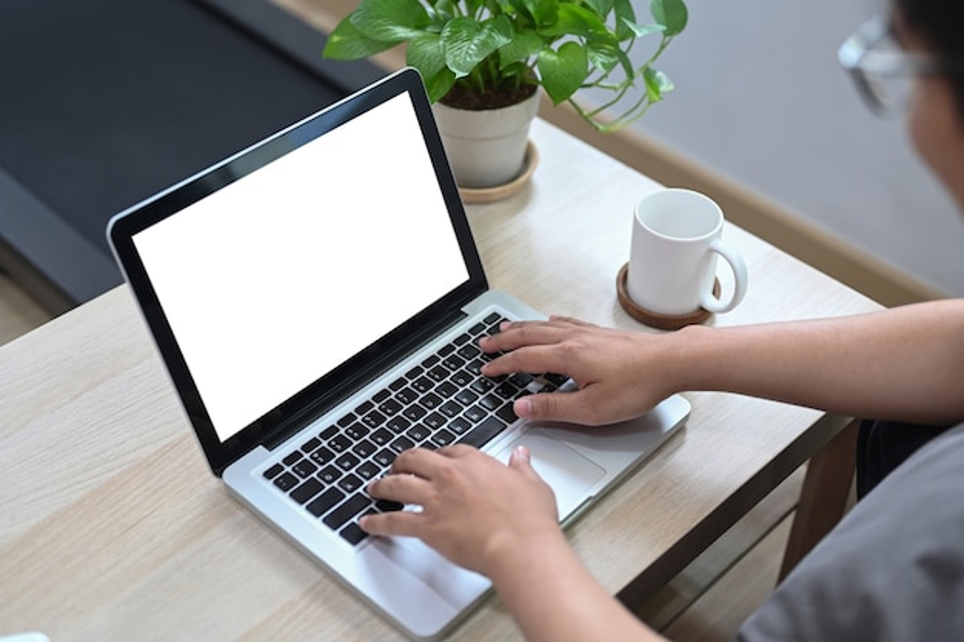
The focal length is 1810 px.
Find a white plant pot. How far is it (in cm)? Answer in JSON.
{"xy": [485, 142], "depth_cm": 170.1}
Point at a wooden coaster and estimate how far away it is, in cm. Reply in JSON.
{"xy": [658, 316], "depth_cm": 158.8}
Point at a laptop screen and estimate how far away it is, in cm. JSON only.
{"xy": [299, 260], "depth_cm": 147.5}
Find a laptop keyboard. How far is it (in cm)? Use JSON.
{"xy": [404, 427], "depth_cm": 146.2}
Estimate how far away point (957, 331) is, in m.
1.446
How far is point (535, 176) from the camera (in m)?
1.781
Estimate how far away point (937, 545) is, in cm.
127.1
